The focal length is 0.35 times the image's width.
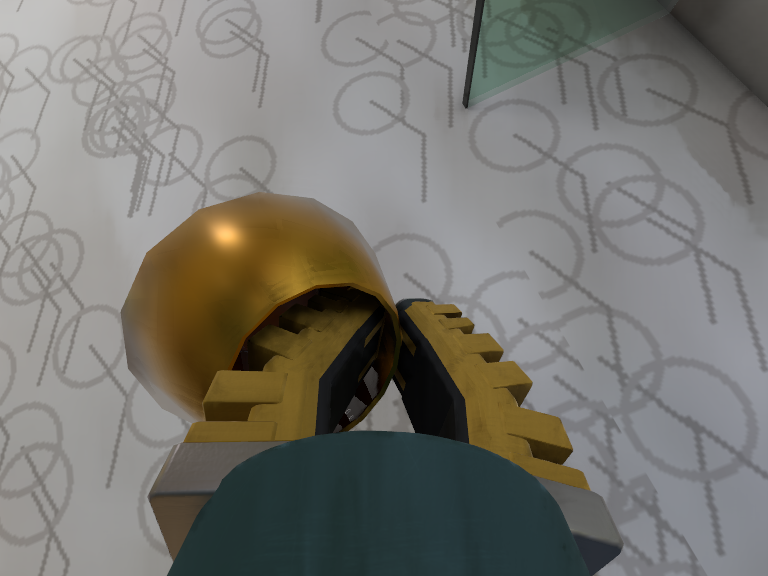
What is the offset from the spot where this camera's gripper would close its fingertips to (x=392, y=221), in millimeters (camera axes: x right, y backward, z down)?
(8, -167, -85)

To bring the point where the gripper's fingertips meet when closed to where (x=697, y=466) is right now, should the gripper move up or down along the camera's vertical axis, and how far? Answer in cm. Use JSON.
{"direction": "down", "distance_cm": 10.4}

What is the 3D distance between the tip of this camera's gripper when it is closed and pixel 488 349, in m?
0.040

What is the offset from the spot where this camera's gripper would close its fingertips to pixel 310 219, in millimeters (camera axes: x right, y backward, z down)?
(-25, 17, -44)

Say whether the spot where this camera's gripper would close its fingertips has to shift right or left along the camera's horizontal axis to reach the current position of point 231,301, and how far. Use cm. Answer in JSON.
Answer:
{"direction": "left", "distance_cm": 3.9}

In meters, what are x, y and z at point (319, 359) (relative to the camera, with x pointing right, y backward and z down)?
(-0.017, -0.078, 0.019)

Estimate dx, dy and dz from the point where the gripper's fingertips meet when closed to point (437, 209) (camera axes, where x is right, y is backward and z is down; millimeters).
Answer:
(50, -164, -95)

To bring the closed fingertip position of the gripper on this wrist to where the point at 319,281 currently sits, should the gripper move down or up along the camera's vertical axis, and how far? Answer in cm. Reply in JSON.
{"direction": "up", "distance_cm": 2.2}

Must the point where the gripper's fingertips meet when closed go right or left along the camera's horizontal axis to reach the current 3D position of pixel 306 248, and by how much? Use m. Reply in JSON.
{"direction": "left", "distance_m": 0.023}

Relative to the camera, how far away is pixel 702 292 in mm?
232

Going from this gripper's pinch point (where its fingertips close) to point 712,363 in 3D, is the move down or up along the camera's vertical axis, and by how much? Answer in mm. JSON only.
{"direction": "down", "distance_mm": 36}

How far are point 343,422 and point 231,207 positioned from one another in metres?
0.083

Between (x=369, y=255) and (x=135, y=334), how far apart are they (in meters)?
0.077

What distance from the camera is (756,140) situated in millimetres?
253

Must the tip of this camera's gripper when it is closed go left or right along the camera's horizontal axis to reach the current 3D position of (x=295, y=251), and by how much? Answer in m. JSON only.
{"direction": "left", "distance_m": 0.026}

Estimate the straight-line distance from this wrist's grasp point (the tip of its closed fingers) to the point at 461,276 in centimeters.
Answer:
16.3

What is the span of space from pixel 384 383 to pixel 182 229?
0.083 meters

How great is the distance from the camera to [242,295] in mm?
75

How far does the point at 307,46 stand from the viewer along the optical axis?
1.161 ft

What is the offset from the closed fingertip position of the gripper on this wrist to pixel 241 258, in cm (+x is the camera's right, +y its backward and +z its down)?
(-4.0, 3.6, -2.9)
